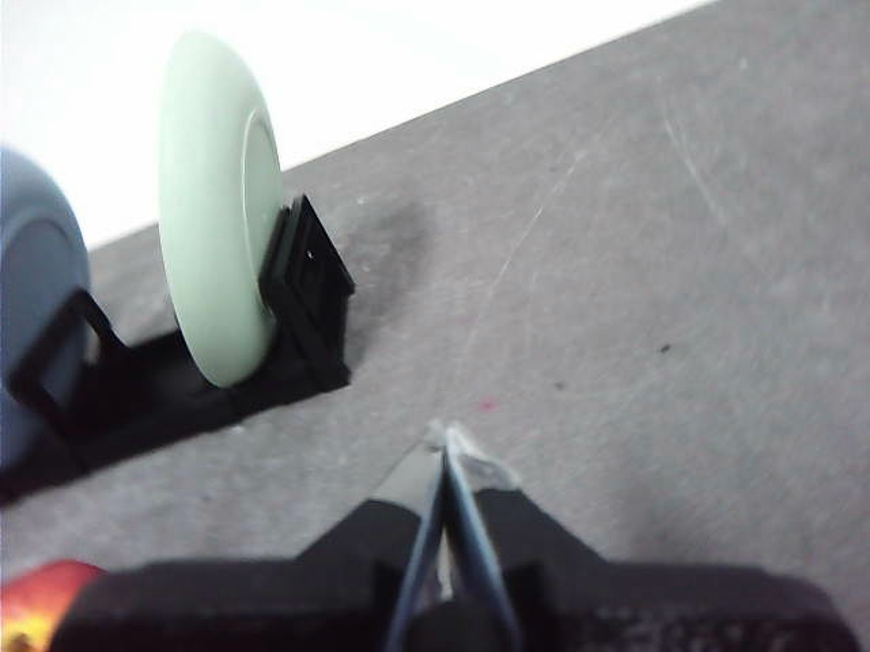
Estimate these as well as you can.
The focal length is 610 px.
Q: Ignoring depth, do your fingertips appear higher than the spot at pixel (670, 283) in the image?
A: no
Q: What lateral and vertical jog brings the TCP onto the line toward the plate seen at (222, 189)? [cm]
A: 10.3 to the left / 2.8 up
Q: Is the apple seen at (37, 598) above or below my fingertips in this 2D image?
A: below
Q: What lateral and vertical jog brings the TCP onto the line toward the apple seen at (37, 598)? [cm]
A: 15.1 to the left / 10.4 down
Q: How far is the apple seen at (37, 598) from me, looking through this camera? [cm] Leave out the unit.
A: 22.6
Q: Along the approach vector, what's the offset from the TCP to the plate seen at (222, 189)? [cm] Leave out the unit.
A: 17.2
